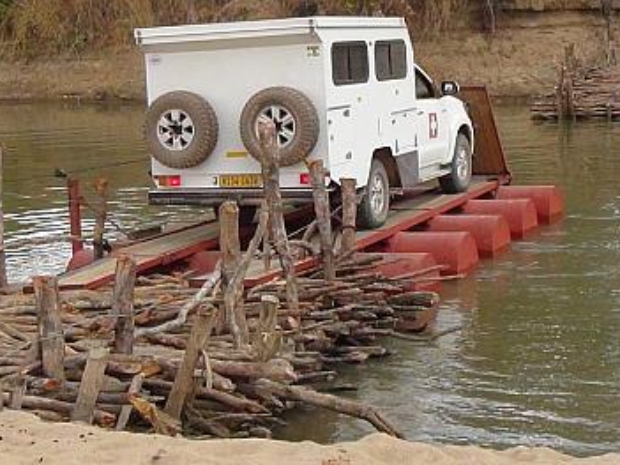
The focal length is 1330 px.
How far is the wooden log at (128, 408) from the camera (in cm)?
776.2
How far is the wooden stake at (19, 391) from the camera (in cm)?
775.0
